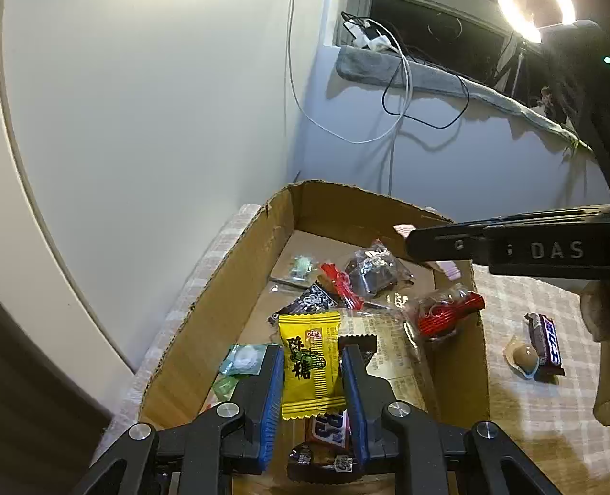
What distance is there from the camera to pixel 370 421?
7.1 centimetres

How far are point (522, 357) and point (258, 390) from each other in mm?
254

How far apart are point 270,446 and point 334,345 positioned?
5.6 centimetres

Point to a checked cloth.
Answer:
(557,419)

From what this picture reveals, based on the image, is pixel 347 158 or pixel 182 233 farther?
pixel 347 158

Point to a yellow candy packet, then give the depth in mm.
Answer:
[311, 365], 115 mm

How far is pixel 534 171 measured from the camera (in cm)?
56.2

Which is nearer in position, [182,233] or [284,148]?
[182,233]

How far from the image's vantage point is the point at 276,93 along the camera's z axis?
0.39 m

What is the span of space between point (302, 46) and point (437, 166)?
0.42 m

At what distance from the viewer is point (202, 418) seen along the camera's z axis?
0.07 meters

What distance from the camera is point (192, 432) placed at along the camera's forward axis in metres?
0.06

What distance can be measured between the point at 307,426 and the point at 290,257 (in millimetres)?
177

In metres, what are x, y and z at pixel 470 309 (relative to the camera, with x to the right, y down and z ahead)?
(0.114, 0.040, 0.176)

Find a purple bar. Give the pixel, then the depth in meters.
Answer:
(546, 343), 0.209 meters

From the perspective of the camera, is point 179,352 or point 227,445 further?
point 179,352

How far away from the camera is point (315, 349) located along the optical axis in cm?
11.8

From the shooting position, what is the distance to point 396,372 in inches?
6.03

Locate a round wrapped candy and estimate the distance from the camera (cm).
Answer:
[524,354], 20.6 cm

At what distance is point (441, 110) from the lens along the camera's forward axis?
0.56 metres

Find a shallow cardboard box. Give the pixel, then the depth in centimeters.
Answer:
(204, 305), 16.7 centimeters

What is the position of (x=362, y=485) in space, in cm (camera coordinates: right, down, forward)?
(3.5, 14.3, 13.3)
